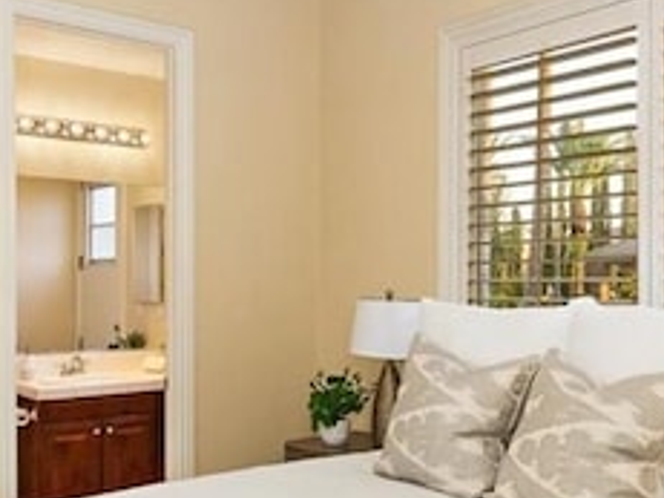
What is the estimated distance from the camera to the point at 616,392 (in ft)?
6.82

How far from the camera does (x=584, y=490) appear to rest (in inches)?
76.3

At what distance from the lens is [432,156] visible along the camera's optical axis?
368 cm

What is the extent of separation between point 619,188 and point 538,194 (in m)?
0.35

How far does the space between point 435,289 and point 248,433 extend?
112cm

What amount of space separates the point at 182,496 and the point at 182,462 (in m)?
1.53

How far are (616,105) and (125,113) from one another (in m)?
2.98

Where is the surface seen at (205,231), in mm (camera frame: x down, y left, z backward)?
(-66, 563, -3888)

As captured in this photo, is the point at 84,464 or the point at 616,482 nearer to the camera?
the point at 616,482

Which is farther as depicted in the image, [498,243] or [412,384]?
[498,243]

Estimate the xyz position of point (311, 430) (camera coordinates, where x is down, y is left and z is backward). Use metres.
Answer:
(0.88, 0.10, -4.11)

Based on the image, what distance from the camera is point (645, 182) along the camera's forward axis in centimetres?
289

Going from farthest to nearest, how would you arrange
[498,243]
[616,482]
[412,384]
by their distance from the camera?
[498,243] → [412,384] → [616,482]

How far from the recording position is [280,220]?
13.6ft

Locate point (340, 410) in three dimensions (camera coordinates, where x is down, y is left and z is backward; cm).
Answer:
(68, -4, -356)

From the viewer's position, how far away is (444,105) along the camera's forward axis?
11.9 ft

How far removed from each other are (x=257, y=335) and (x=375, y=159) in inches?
38.2

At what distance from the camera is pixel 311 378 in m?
4.20

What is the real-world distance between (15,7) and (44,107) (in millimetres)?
1444

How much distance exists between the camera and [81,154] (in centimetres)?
490

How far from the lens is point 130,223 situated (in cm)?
504

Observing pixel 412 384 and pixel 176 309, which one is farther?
pixel 176 309

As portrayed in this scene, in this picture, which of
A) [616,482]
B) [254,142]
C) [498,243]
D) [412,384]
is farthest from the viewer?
[254,142]
